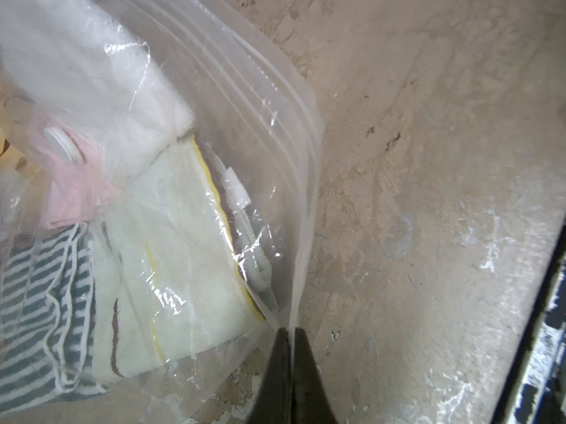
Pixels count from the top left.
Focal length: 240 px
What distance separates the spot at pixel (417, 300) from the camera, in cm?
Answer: 16.0
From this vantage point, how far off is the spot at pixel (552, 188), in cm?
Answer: 14.1
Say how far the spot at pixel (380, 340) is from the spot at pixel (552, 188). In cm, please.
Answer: 14.3
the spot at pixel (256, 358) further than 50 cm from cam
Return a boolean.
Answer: false
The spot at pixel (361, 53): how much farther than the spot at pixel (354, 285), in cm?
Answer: 4.3
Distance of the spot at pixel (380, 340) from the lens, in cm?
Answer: 16.4
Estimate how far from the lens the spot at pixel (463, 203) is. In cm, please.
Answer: 16.0
